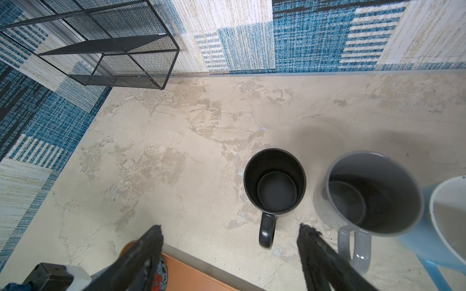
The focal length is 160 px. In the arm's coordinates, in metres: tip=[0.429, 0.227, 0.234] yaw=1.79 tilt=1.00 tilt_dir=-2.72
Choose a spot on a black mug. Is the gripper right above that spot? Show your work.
Black mug: at (274, 172)
Spot straight below the gripper: (261, 238)
Error right in the image ≈ 0.026 m
Error up in the image ≈ 0.103 m
Image right, in the arm's axes = (cos(yaw), sin(yaw)) = (cos(1.79), sin(1.79)) = (-0.217, 0.976)
Image up, in the arm's axes = (-sin(yaw), cos(yaw)) = (-0.976, -0.217)
Move = error right × image right + error up × image up = 0.026 × (-0.217, 0.976) + 0.103 × (-0.976, -0.217) = (-0.106, 0.003) m
Goal = tip + move = (0.429, 0.227) + (-0.106, 0.003) = (0.323, 0.230) m
Distance to move = √((-0.106)² + 0.003²) = 0.106 m
Lined up (within 0.02 m)? 0.106 ≥ 0.02, so no
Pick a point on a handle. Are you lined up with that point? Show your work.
Handle: at (269, 218)
Spot straight below the gripper: (261, 238)
Error right in the image ≈ 0.014 m
Error up in the image ≈ 0.020 m
Image right, in the arm's axes = (cos(yaw), sin(yaw)) = (cos(1.79), sin(1.79)) = (-0.217, 0.976)
Image up, in the arm's axes = (-sin(yaw), cos(yaw)) = (-0.976, -0.217)
Move = error right × image right + error up × image up = 0.014 × (-0.217, 0.976) + 0.020 × (-0.976, -0.217) = (-0.023, 0.009) m
Goal = tip + move = (0.429, 0.227) + (-0.023, 0.009) = (0.406, 0.236) m
Distance to move = √((-0.023)² + 0.009²) = 0.025 m
Lined up (within 0.02 m)? 0.025 ≥ 0.02, so no
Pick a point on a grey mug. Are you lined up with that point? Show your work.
Grey mug: at (368, 198)
Spot straight below the gripper: (261, 238)
Error right in the image ≈ 0.156 m
Error up in the image ≈ 0.048 m
Image right, in the arm's axes = (cos(yaw), sin(yaw)) = (cos(1.79), sin(1.79)) = (-0.217, 0.976)
Image up, in the arm's axes = (-sin(yaw), cos(yaw)) = (-0.976, -0.217)
Move = error right × image right + error up × image up = 0.156 × (-0.217, 0.976) + 0.048 × (-0.976, -0.217) = (-0.081, 0.142) m
Goal = tip + move = (0.429, 0.227) + (-0.081, 0.142) = (0.348, 0.369) m
Distance to move = √((-0.081)² + 0.142²) = 0.163 m
Lined up (within 0.02 m)? 0.163 ≥ 0.02, so no
